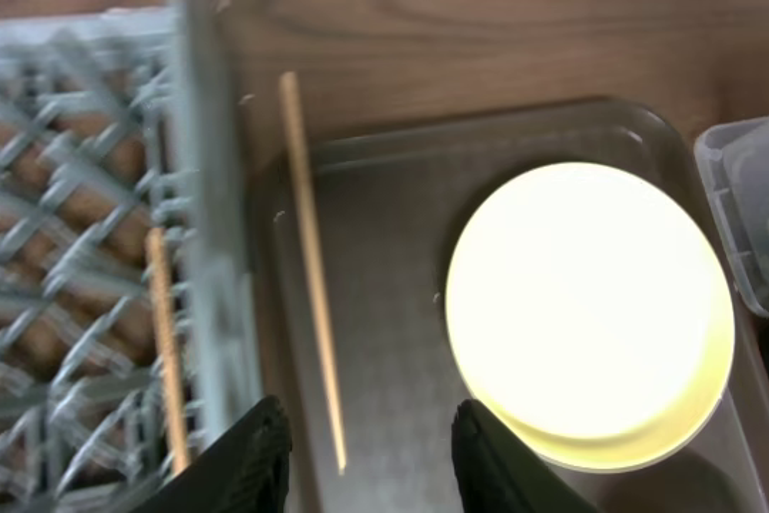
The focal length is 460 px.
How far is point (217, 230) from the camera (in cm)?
21.2
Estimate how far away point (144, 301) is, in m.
0.263
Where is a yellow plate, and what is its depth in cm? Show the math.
Location: (588, 307)
Edge pixels: (479, 210), (705, 420)
Size in the image = √((705 − 479)² + (420 − 210)²) = 309 px
True size ≈ 18.6 cm
Distance = focal length × true size ÷ size in the image = 460 × 18.6 ÷ 309 = 27.7 cm
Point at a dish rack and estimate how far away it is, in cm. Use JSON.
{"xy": [53, 166], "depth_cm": 27.1}
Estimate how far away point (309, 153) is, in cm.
30.1
